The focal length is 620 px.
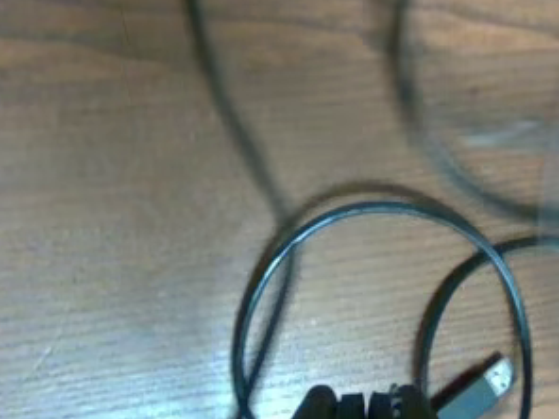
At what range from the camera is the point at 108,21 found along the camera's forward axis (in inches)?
9.43

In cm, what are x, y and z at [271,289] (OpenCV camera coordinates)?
(-0.3, 3.1, 24.5)

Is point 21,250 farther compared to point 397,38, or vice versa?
point 397,38

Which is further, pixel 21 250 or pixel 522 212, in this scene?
pixel 522 212

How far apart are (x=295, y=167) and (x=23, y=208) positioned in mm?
99

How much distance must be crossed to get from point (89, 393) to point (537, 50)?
0.773 feet

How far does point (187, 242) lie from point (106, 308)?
3.7cm

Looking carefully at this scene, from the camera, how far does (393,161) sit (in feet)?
0.837

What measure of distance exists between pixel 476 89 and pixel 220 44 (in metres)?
0.112

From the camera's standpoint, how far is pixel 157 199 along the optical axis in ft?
0.786

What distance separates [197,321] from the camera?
24.0cm

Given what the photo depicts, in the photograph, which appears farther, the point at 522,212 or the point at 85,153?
the point at 522,212

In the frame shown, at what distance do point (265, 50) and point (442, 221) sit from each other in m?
0.103

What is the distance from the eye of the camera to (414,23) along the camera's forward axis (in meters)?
0.259

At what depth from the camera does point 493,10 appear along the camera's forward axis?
0.266m

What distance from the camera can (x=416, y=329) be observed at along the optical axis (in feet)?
0.832

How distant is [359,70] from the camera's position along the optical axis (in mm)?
254

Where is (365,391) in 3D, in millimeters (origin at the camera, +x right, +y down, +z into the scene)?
(36, 75, 249)

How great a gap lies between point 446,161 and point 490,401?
0.105 metres

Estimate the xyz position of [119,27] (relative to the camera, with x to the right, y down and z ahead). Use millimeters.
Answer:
(-59, -68, 240)

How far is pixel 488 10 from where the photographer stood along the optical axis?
0.265 metres
